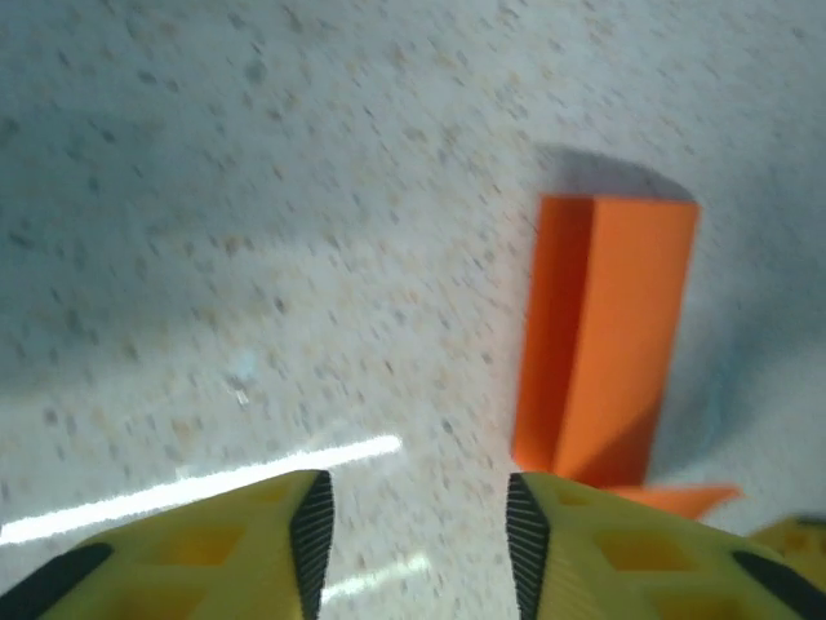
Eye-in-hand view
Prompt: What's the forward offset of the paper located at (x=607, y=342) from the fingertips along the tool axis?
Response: 9.1 centimeters

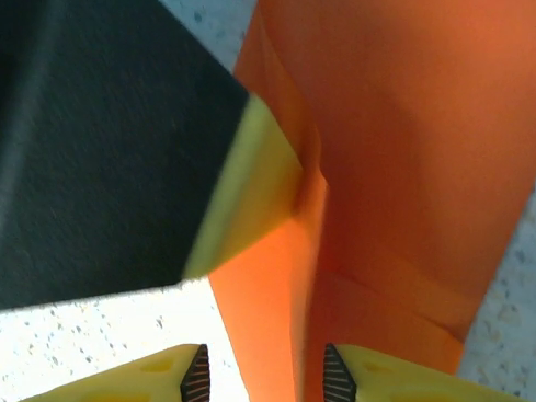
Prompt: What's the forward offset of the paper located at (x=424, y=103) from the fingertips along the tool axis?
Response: 4.8 centimeters

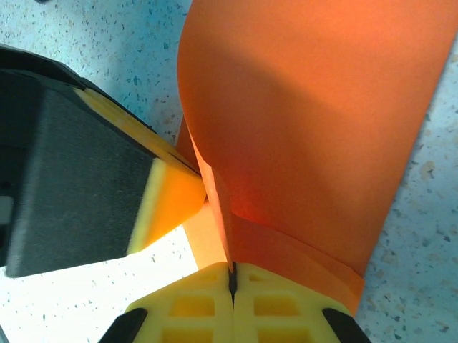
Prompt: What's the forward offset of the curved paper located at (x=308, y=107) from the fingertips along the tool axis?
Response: 3.4 centimeters

